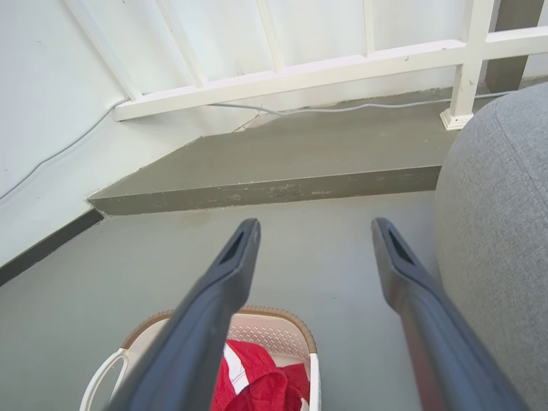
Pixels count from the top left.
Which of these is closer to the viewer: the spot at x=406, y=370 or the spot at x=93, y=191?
spot at x=406, y=370
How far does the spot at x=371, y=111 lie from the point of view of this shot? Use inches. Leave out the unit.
29.9
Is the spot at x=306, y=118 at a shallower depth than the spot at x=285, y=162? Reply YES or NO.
NO
